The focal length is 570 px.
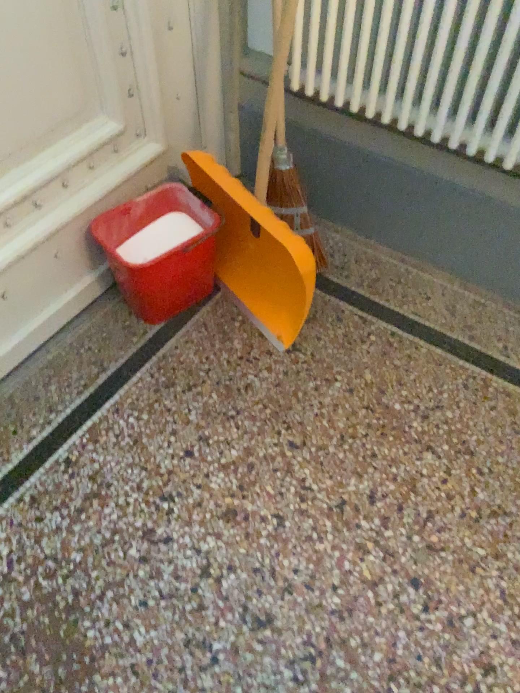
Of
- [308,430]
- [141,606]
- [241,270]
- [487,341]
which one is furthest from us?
[241,270]

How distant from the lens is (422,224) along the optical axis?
66.1 inches

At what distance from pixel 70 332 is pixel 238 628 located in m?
0.89

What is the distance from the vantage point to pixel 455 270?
67.4 inches

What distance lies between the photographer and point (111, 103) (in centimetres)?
142

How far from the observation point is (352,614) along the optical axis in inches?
45.6

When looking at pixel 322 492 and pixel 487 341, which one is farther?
pixel 487 341

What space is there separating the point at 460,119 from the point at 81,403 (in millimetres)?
1157

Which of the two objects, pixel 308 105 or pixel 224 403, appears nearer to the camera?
pixel 224 403

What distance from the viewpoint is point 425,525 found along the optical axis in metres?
1.27

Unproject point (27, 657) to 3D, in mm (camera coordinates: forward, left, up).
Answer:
(1124, 454, -624)

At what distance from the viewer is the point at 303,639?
1133 millimetres

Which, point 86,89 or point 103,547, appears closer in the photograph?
point 103,547

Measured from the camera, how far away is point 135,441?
141 centimetres

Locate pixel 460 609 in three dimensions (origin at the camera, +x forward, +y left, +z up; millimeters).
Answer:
(1161, -408, -546)

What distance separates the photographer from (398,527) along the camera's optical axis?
4.15ft

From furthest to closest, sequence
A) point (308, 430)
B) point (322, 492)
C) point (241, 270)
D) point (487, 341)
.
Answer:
1. point (241, 270)
2. point (487, 341)
3. point (308, 430)
4. point (322, 492)

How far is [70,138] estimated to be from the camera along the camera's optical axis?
4.48ft

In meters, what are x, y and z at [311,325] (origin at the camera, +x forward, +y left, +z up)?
(1.63, -0.15, 0.04)

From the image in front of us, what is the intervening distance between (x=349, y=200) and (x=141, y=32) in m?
0.76

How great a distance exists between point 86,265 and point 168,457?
600mm

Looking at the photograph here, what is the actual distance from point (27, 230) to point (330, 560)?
102 centimetres

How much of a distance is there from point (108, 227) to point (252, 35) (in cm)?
72
